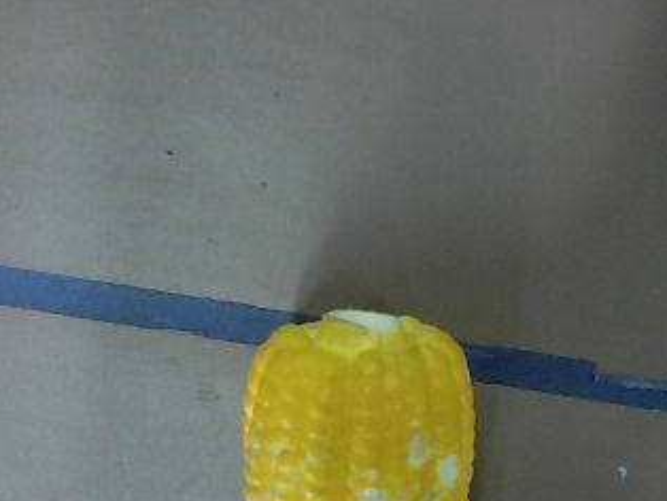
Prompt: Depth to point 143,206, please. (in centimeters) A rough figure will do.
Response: About 24 cm.

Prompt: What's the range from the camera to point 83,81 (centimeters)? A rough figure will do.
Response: About 24 cm.

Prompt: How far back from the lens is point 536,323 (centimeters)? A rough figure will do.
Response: About 24 cm.

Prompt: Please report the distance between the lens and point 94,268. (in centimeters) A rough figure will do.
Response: About 25 cm.

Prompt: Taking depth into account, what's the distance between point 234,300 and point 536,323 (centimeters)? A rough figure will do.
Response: About 7 cm.

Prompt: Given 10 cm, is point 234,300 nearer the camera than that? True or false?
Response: False.

